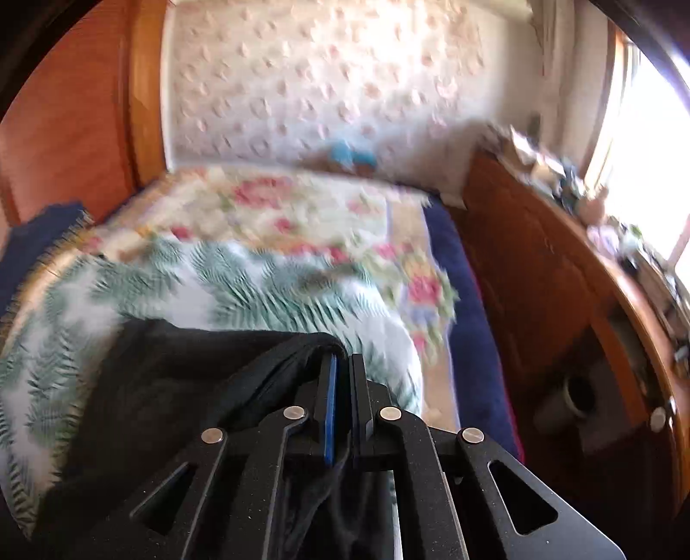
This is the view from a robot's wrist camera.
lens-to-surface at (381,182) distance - 1757mm
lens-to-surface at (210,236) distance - 735mm
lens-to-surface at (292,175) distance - 1151mm
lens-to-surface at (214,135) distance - 1561mm
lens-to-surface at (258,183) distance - 1054mm
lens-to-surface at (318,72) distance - 1279mm
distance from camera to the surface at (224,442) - 59mm
